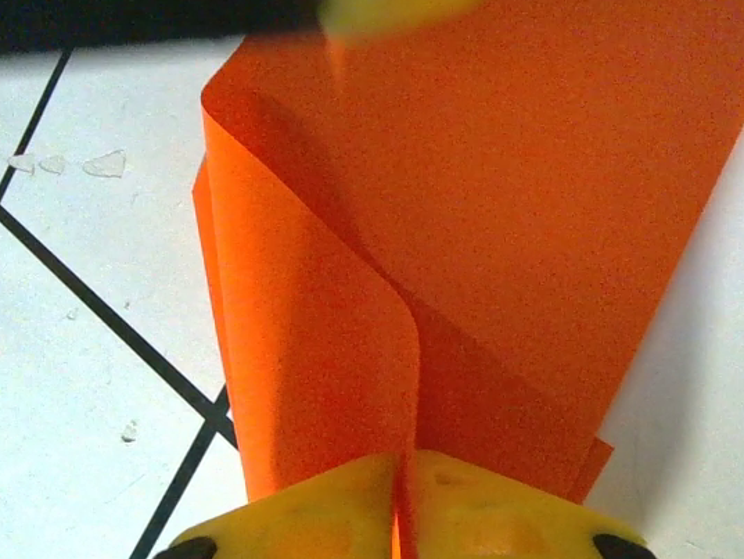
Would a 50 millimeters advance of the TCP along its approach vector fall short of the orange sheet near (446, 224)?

no

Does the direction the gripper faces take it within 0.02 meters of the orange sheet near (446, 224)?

no

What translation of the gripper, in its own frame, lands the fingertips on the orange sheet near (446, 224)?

right: 8 millimeters, up: 38 millimeters and forward: 23 millimeters

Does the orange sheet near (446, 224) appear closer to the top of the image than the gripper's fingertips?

yes

